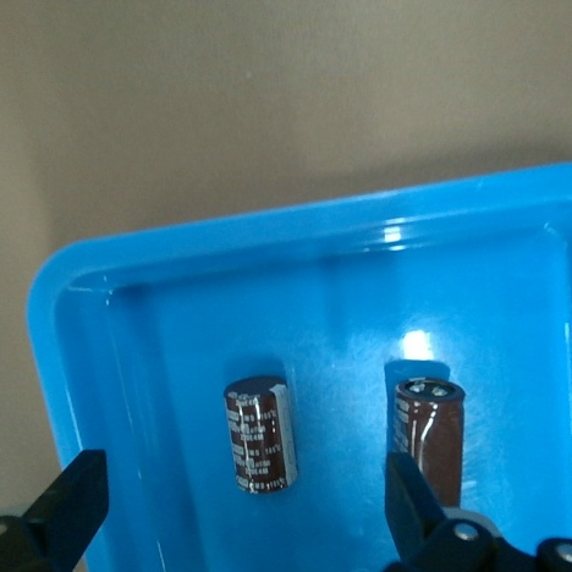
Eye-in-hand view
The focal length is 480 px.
(1) If the end effector travels 0.61 inches straight along where it's pointed, does it stop short of the brown capacitor at (428,403)?
Solution: Yes.
(2) Give the lateral move that would center the gripper on the brown capacitor at (428,403). I need it in inches.
Solution: 2.9 inches right to line up with the brown capacitor at (428,403).
(3) From the end effector's own viewpoint, up or down to point at the brown capacitor at (428,403)?
Solution: Needs to go up.
